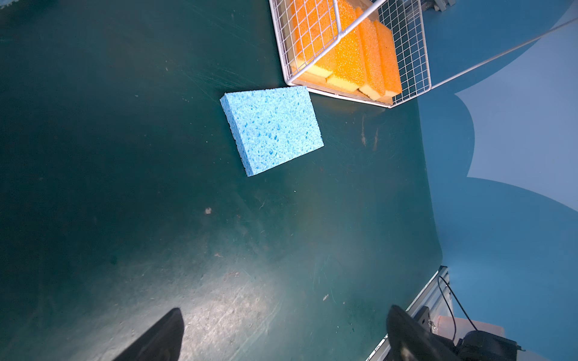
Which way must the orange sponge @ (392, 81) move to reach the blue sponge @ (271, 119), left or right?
Left.
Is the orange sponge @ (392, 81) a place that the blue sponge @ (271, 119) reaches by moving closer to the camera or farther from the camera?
Farther.
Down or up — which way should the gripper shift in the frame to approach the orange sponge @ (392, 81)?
Up.
